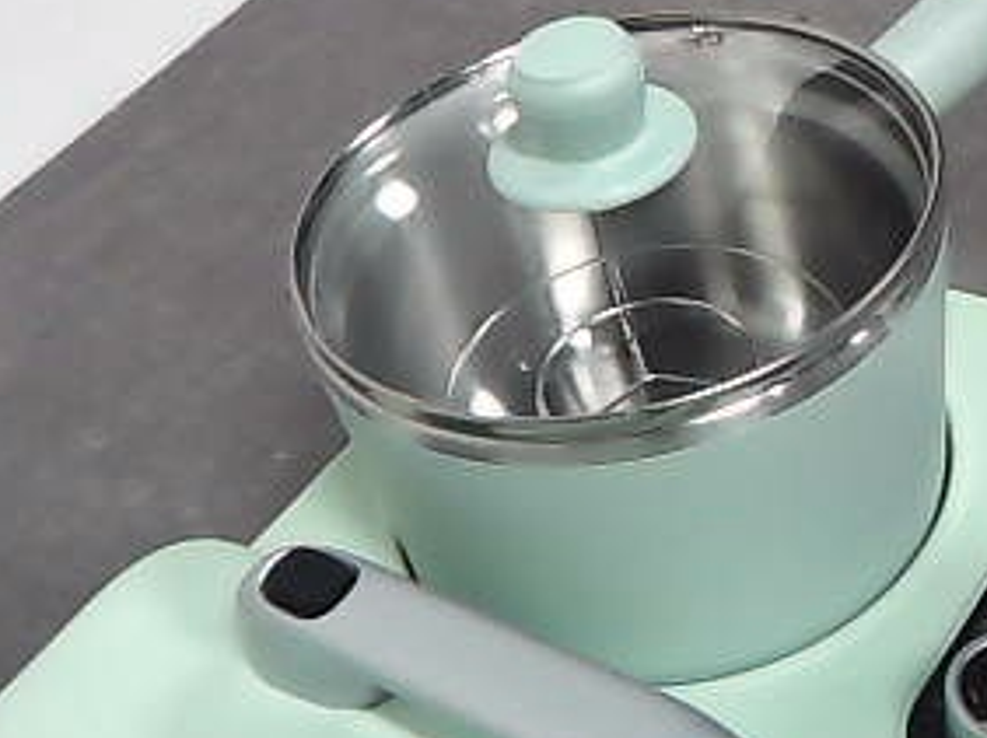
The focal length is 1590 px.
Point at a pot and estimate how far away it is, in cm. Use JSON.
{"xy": [617, 278], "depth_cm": 44.3}
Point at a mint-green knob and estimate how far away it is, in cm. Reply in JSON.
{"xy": [596, 138], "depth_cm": 35.2}
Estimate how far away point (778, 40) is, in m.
0.409
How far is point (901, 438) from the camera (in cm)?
36.7
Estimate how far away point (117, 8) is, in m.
0.751
